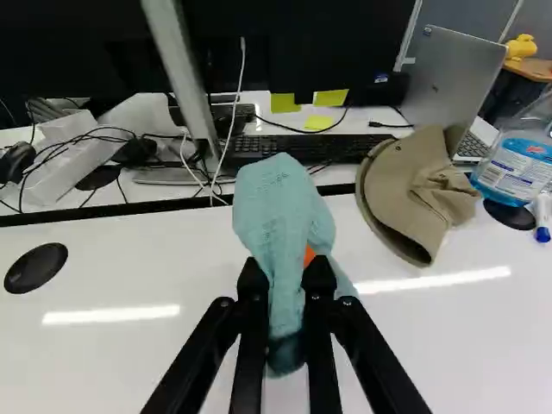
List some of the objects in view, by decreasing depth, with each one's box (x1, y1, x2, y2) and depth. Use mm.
1. black keyboard: [211, 104, 255, 122], 638 mm
2. yellow sticky note: [304, 116, 334, 130], 621 mm
3. black keyboard: [456, 131, 489, 158], 501 mm
4. yellow sticky note: [314, 89, 348, 106], 488 mm
5. yellow sticky note: [271, 93, 301, 113], 470 mm
6. black keyboard: [224, 134, 394, 168], 464 mm
7. black round disc: [75, 166, 122, 191], 438 mm
8. silver laptop: [401, 25, 506, 156], 426 mm
9. black computer monitor: [0, 0, 415, 97], 402 mm
10. beige cap: [355, 126, 479, 266], 387 mm
11. black round disc: [484, 199, 536, 230], 366 mm

